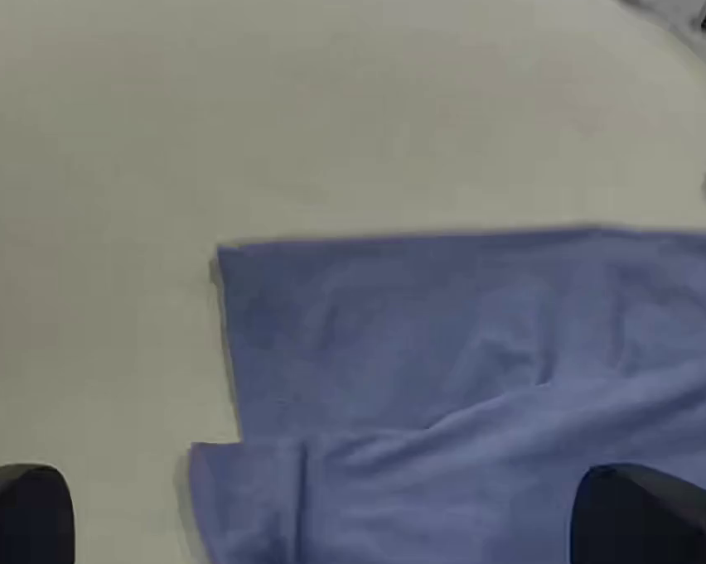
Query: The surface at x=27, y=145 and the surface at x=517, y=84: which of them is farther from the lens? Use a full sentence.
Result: Of the surface at x=27, y=145 and the surface at x=517, y=84, the more distant from the viewpoint is the surface at x=517, y=84.
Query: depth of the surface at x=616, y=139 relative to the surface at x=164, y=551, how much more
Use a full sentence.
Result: Measured from the camera, the surface at x=616, y=139 sits behind the surface at x=164, y=551 by 23.9 centimeters.
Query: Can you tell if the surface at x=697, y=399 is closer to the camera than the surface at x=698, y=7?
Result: yes
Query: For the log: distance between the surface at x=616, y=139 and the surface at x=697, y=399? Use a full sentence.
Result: The surface at x=616, y=139 and the surface at x=697, y=399 are 26.9 centimeters apart.
